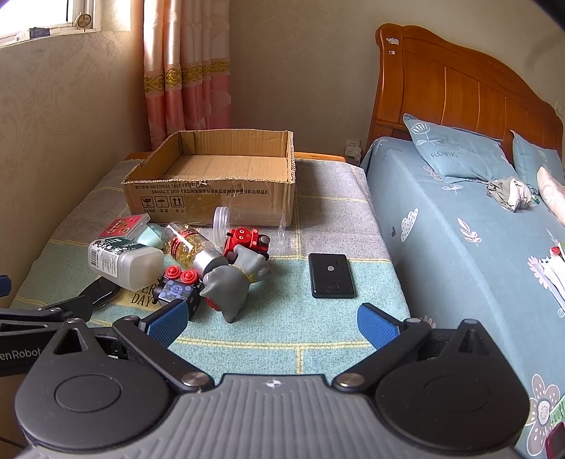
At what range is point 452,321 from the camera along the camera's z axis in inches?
20.61

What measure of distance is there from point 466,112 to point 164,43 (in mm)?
1417

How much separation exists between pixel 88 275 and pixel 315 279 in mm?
309

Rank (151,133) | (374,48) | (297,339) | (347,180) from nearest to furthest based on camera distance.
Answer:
(297,339) → (347,180) → (151,133) → (374,48)

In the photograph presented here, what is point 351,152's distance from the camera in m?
1.373

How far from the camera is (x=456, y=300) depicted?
1.729 feet

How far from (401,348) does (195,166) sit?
1.669 ft

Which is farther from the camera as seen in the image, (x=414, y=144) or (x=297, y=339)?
(x=414, y=144)

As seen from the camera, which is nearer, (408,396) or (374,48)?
(408,396)

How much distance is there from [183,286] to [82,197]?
1.341 feet

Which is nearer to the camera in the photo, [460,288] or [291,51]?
[460,288]

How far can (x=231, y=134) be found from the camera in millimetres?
522

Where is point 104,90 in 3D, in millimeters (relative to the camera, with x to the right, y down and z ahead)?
(-412, -369, 458)

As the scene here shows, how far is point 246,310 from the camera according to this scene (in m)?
0.280

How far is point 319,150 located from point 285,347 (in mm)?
1338

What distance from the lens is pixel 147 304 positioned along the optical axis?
0.901ft

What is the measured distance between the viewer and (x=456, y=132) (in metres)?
0.995

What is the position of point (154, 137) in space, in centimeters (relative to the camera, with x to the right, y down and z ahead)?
(-35.6, -31.0, 68.0)

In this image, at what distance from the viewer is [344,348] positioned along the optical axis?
248 millimetres

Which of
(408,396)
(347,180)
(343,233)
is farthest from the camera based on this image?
(347,180)

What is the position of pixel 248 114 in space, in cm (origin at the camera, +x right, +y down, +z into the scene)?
(-14.1, -67.5, 127.5)

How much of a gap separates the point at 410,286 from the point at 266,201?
0.635 m

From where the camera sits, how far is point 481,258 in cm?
51.5
